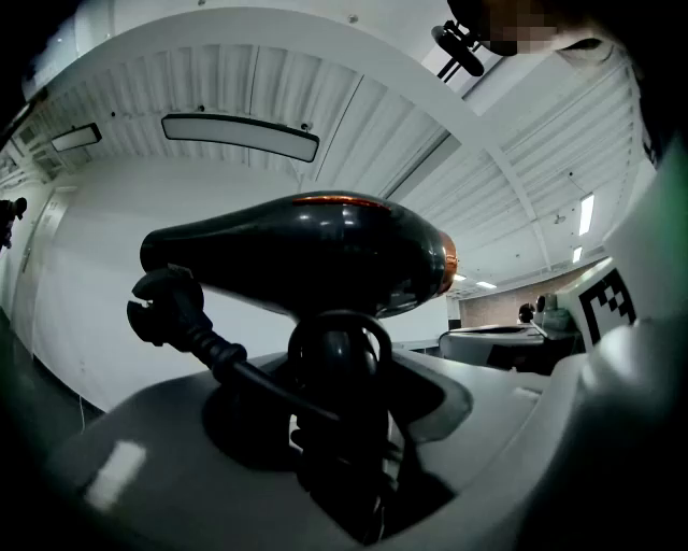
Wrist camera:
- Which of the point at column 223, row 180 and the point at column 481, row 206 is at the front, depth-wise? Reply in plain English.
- In the depth comparison of the point at column 223, row 180 and the point at column 481, row 206, the closer one is the point at column 223, row 180.
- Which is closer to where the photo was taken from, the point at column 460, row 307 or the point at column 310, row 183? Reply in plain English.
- Depth-wise, of the point at column 460, row 307 and the point at column 310, row 183, the nearer is the point at column 310, row 183.
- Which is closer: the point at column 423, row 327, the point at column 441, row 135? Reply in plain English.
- Weighing the point at column 423, row 327 against the point at column 441, row 135 for camera distance, the nearer is the point at column 441, row 135.
